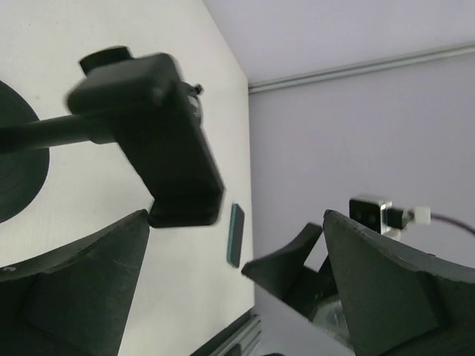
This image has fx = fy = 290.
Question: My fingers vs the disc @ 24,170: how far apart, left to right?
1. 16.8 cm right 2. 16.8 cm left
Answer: 2

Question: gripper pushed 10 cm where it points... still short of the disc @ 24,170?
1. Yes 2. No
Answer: 2

